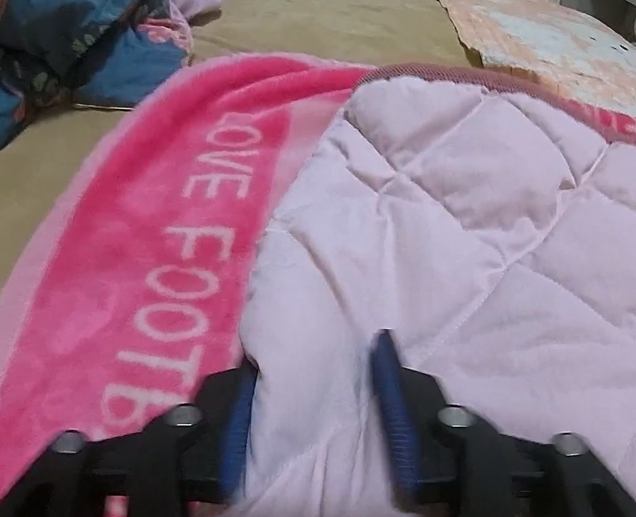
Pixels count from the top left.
Operator: Quick one: pixel x=618, y=76 or pixel x=270, y=383, which is farther out from the camera? Answer in a sentence.
Robot: Pixel x=618, y=76 sits farther back.
Operator: I need to know: is pixel x=604, y=168 nearer the camera than pixel x=422, y=475 is?
Robot: Nope.
Operator: Which of pixel x=287, y=207 and pixel x=154, y=96 is at the greater distance from the camera? Answer in a sentence.
Robot: Pixel x=154, y=96 is deeper.
